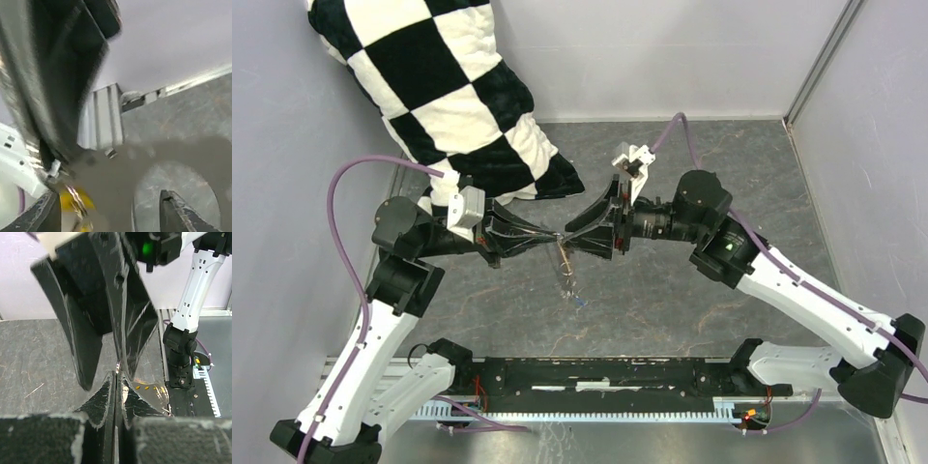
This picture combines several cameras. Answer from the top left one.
How far does the point at 145,139 lie from the point of view of this shot? 0.687 metres
Depth estimate for the point at 87,43, please. 0.197 metres
Along the viewing direction, how far away is the point at 42,95? 0.146 metres
need distance the point at 42,95 to the point at 145,139 0.549 metres
